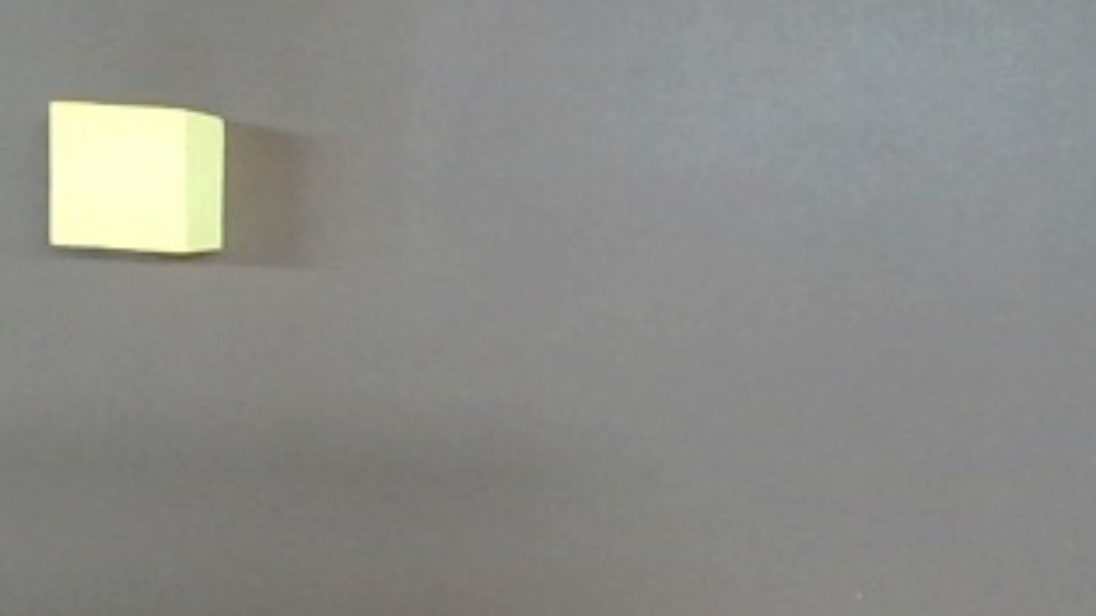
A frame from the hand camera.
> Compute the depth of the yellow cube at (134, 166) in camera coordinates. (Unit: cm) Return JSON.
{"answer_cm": 59.2}
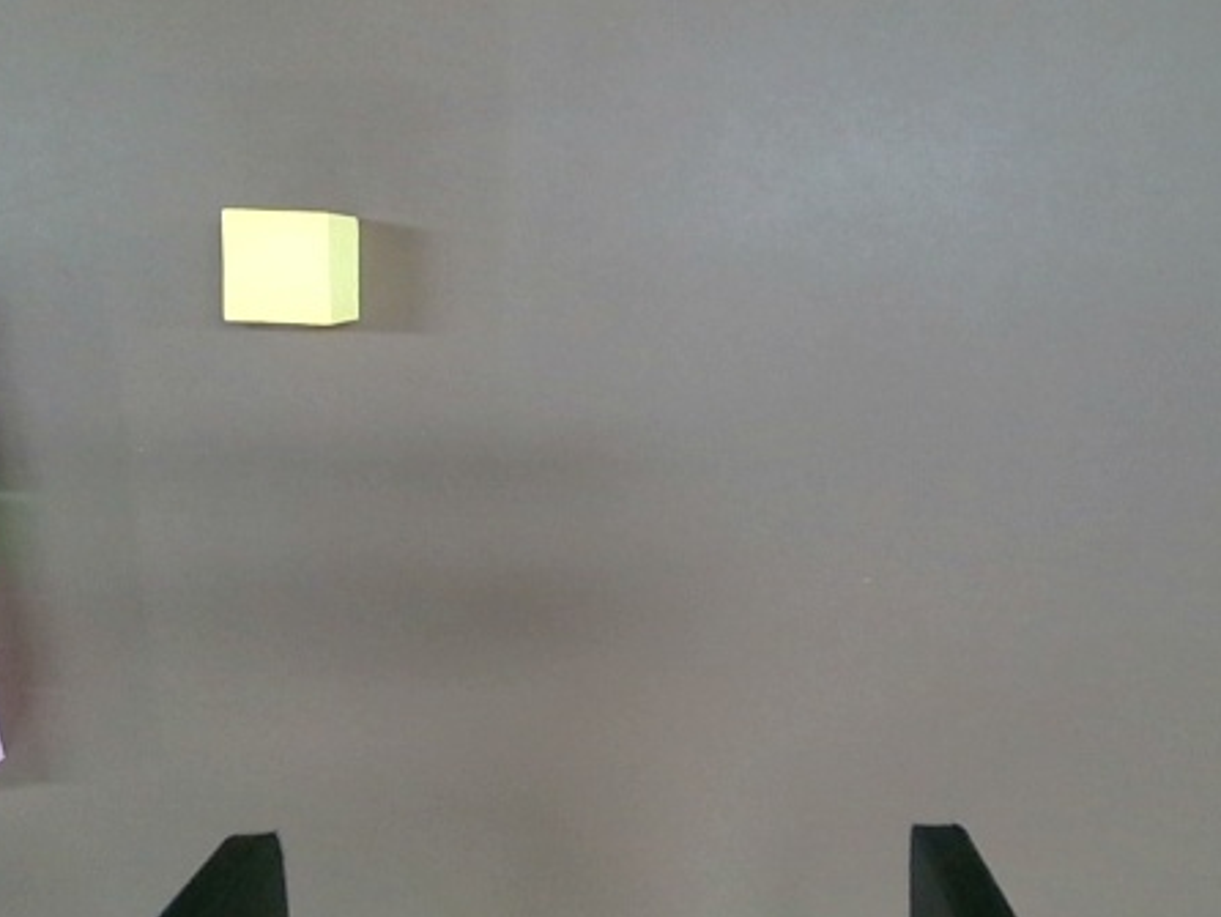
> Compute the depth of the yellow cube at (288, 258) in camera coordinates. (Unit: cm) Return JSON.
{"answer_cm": 59.0}
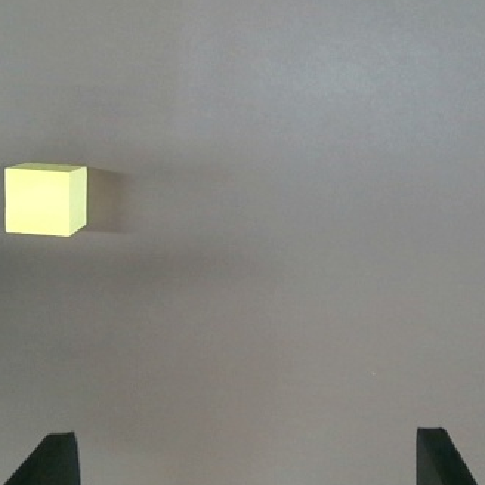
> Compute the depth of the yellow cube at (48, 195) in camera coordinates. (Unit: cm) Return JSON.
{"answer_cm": 53.9}
